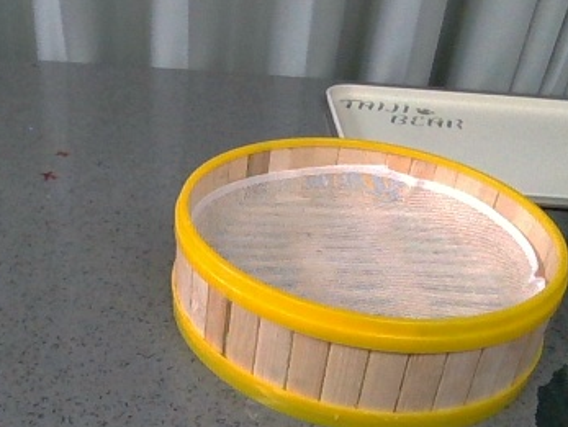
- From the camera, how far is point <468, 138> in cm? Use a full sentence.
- From the look of it, point <468, 138> is 71.9 cm from the camera.
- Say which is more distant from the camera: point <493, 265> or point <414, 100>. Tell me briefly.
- For point <493, 265> versus point <414, 100>, the deeper object is point <414, 100>.
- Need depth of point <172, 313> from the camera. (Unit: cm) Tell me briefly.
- The z-distance from the camera to point <172, 313> is 38.2 cm.
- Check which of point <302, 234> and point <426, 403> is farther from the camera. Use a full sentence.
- Comparing point <302, 234> with point <426, 403>, the object at greater depth is point <302, 234>.
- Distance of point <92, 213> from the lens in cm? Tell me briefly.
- The z-distance from the camera to point <92, 213> is 48.0 cm.
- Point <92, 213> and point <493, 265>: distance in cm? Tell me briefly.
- From point <92, 213> to point <493, 265> it is 27.9 cm.
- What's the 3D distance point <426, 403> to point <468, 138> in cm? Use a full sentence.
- The vector from point <426, 403> to point <468, 138> has a length of 45.8 cm.
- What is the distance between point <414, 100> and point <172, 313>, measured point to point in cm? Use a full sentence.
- In the real scene, point <414, 100> and point <172, 313> are separated by 50.6 cm, point to point.
